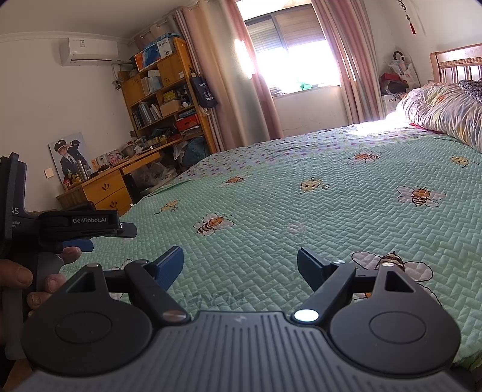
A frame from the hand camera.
* **camera depth of the spot at pixel (232, 109):** 2.46 metres
* **the spot at pixel (221, 20) / the spot at pixel (232, 109) distance:** 1.21 metres
* **deeper object, the spot at pixel (154, 163) vs the spot at pixel (159, 243):** the spot at pixel (154, 163)
